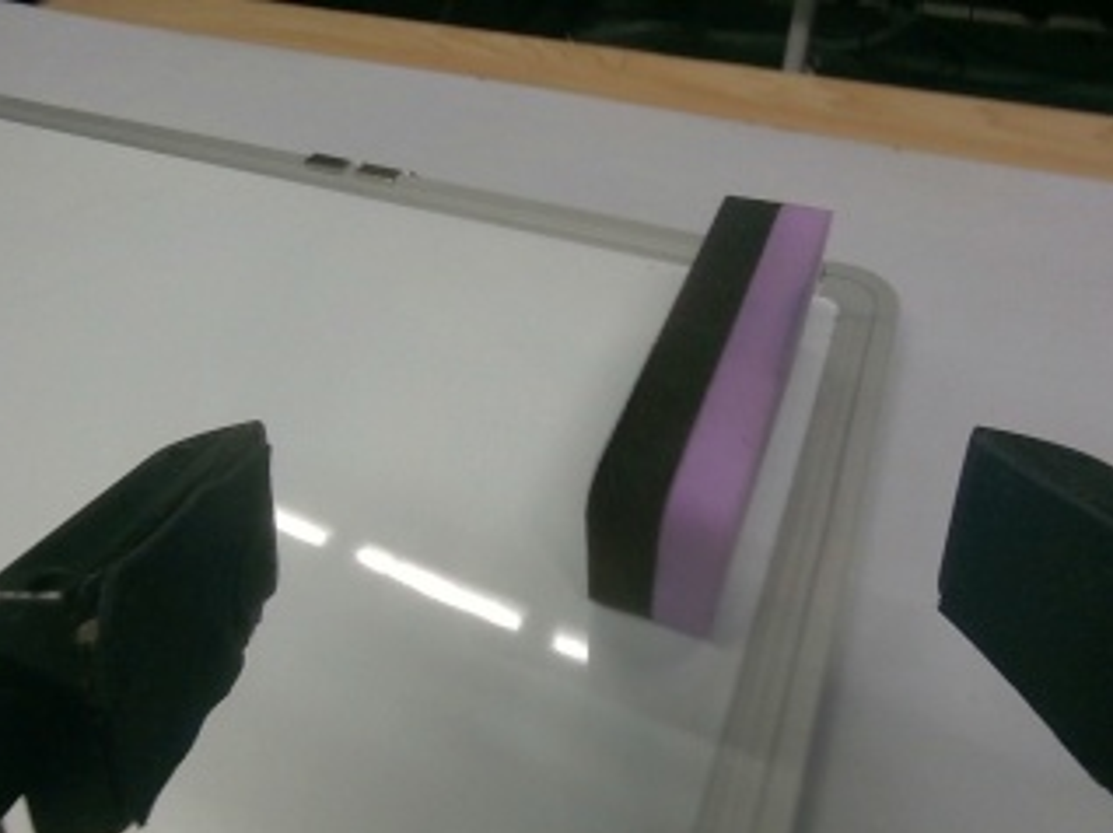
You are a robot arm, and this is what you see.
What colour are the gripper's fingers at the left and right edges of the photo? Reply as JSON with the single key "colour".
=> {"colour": "black"}
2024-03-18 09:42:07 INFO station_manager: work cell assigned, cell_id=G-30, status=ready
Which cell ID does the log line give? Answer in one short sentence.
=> The cell ID in the log line is G-30.
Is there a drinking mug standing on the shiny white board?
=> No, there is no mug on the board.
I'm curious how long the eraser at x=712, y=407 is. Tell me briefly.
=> Somewhere around 0.109 m.
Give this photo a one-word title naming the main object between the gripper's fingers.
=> Eraser
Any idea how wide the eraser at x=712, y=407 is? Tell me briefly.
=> About 0.029 m, judging by the image.
